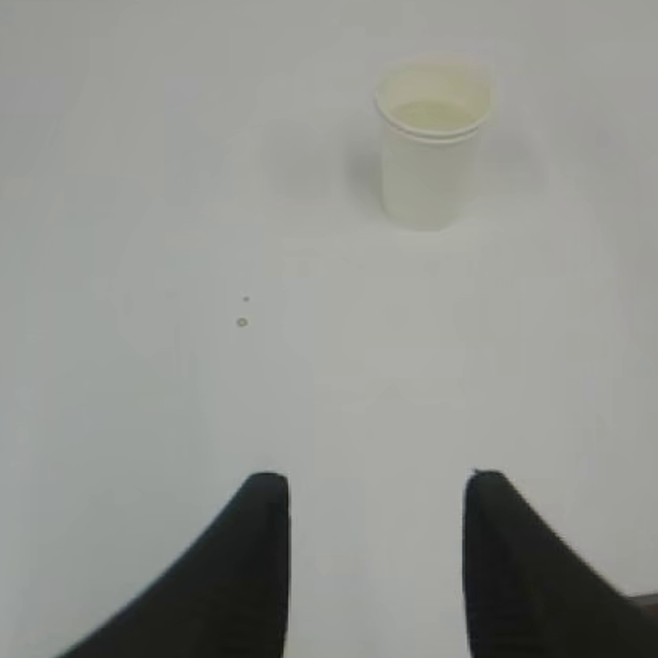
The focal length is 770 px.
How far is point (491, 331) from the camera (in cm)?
43.4
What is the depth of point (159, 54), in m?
0.60
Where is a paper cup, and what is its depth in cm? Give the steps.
Pixel: (433, 105)
Endpoints: (433, 63), (433, 229)
Apparent size = 229 - 63 = 166 px
Real size ≈ 10.2 cm
Distance from the camera = focal length · real size / apparent size = 770 · 10.2 / 166 = 47.3 cm
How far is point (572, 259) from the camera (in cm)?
46.9
